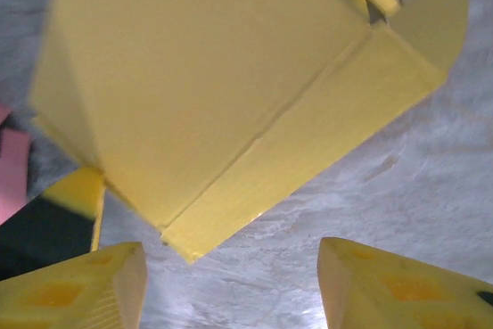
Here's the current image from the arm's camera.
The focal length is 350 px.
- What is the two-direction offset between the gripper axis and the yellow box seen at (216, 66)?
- 0.006 m left, 0.030 m up
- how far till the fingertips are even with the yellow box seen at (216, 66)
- approximately 0.079 m
